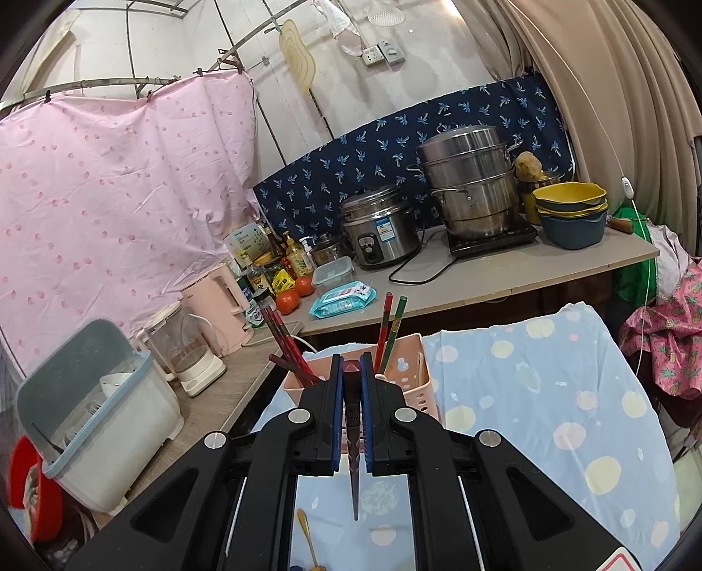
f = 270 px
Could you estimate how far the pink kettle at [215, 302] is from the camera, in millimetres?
705 millimetres.
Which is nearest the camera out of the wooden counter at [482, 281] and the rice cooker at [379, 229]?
The wooden counter.
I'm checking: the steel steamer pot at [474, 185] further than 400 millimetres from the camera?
Yep.
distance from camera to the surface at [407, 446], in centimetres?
7 centimetres.
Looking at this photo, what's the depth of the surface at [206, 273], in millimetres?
690 millimetres.
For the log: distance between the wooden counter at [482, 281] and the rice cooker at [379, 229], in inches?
15 inches.
